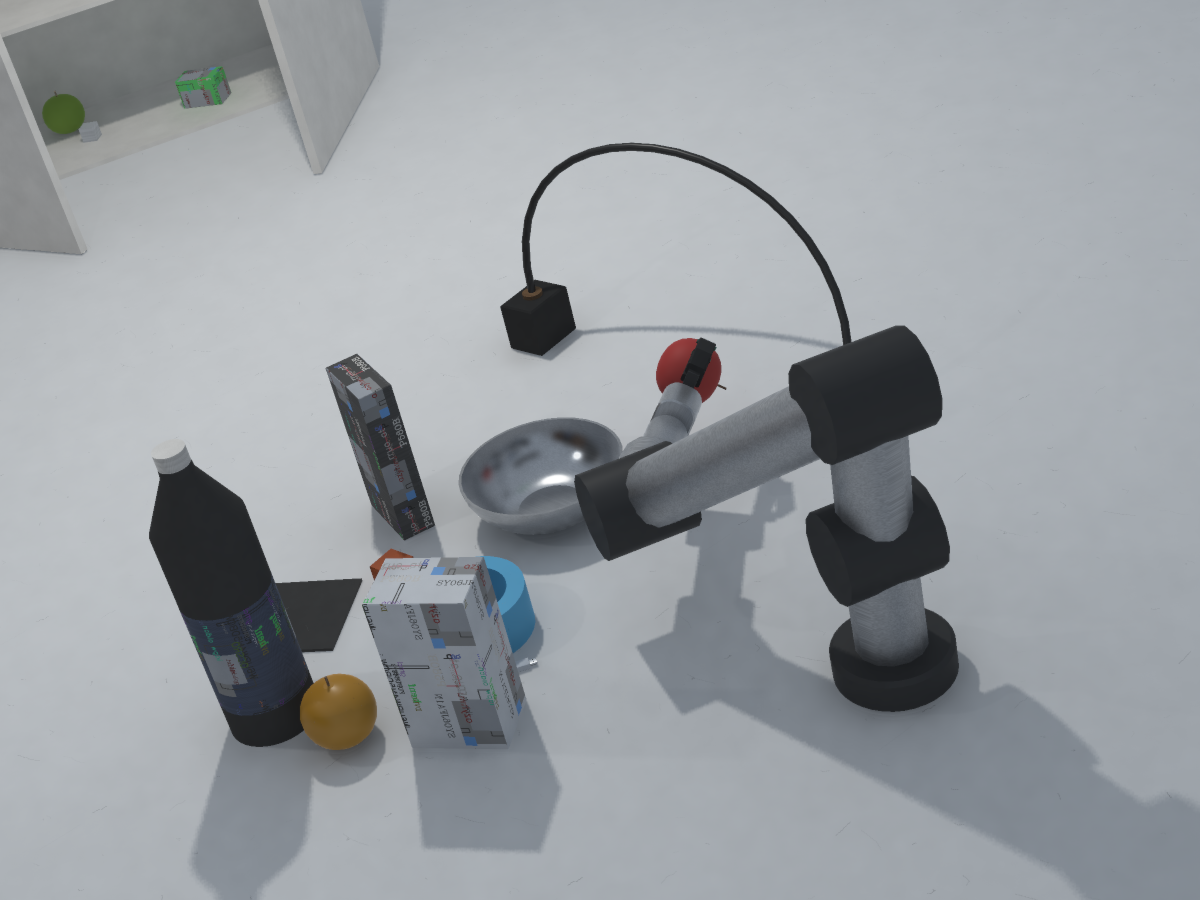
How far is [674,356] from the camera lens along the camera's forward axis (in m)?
1.88

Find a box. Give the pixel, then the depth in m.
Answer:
(445, 652), 1.556 m

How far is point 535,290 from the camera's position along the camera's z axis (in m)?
2.17

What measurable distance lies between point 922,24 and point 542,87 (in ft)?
1.98

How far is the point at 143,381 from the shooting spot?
2.33 meters

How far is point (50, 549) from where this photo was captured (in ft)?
6.69

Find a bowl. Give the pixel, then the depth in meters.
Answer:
(535, 473), 1.947 meters

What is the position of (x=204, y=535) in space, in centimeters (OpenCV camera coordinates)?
(-34.1, 7.4, 155.4)

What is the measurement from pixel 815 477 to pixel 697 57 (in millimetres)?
1186

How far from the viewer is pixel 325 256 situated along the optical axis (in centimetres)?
252.3

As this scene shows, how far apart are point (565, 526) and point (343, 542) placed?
0.26 metres

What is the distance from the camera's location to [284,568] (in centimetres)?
191.4

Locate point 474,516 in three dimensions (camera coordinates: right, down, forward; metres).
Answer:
(-0.134, 0.071, 1.923)

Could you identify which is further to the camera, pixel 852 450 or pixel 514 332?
pixel 514 332

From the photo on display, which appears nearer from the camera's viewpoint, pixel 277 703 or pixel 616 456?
pixel 277 703

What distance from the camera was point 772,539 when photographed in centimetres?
178.6

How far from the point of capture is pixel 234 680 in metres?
1.64

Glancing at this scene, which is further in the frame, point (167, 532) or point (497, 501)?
point (497, 501)

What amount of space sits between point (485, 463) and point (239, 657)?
1.340ft
